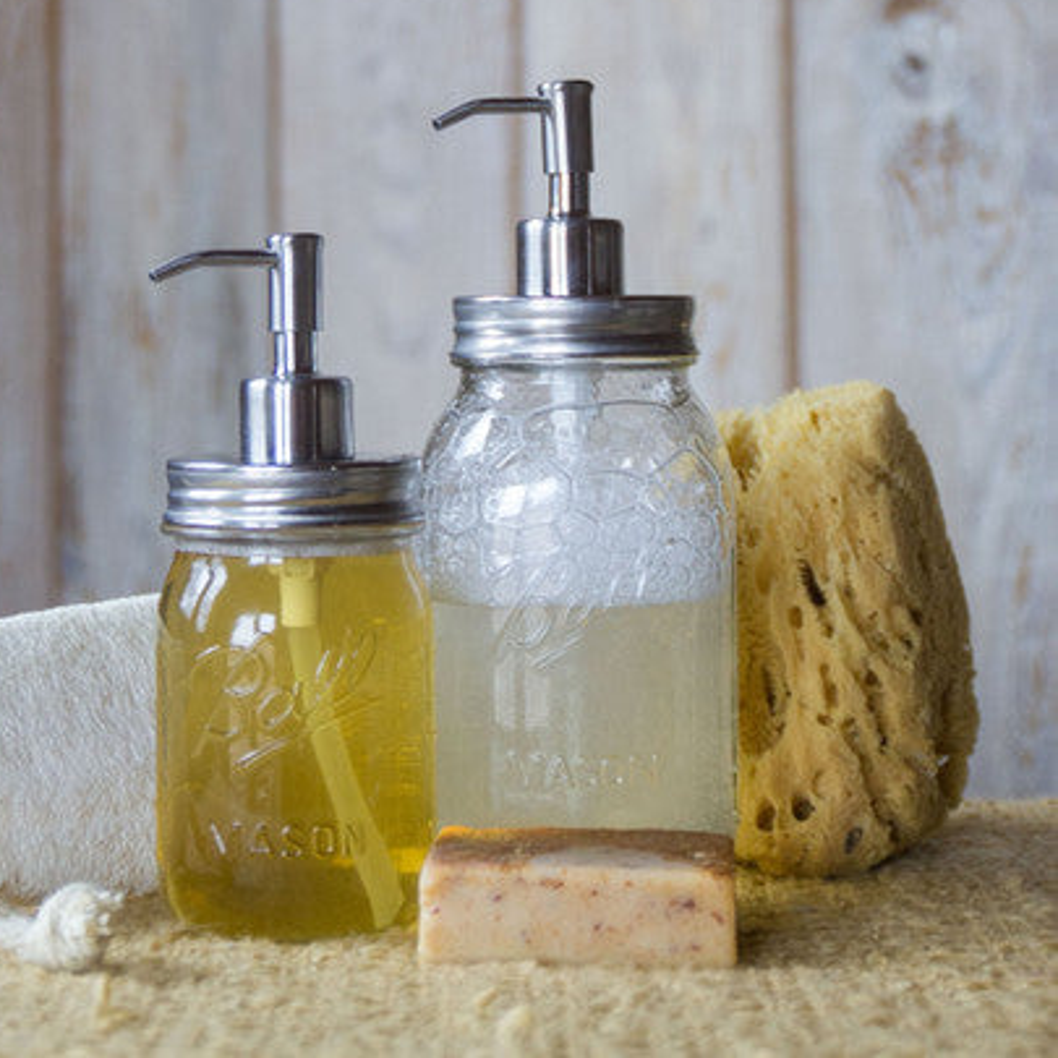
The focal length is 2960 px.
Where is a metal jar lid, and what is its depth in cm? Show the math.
Position in the image: (291, 497)
Endpoints: (168, 502), (419, 495)
Size in pixels = √((419 − 168)² + (502 − 495)²) = 251 px
Physical size ≈ 7.0 cm
Distance = focal length × physical size ÷ size in pixels = 2960 × 7.0 ÷ 251 = 82.5 cm
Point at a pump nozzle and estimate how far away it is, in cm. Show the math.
Position in the image: (293, 377)
Endpoints: (267, 239), (309, 463)
Size in pixels = √((309 − 267)² + (463 − 239)²) = 228 px
Physical size ≈ 6.4 cm
Distance = focal length × physical size ÷ size in pixels = 2960 × 6.4 ÷ 228 = 83.1 cm
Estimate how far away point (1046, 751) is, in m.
1.360
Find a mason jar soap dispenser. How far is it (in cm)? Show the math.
Position in the image: (581, 536)
Endpoints: (555, 82), (596, 824)
Size in pixels = √((596 − 555)² + (824 − 82)²) = 743 px
Physical size ≈ 21.8 cm
Distance = focal length × physical size ÷ size in pixels = 2960 × 21.8 ÷ 743 = 86.8 cm
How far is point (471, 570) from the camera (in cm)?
87.4
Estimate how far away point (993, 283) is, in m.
1.349
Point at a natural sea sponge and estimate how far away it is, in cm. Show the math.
Position in the image: (845, 633)
Endpoints: (834, 387), (855, 868)
Size in pixels = √((855 − 834)² + (868 − 387)²) = 481 px
Physical size ≈ 14.9 cm
Distance = focal length × physical size ÷ size in pixels = 2960 × 14.9 ÷ 481 = 91.7 cm
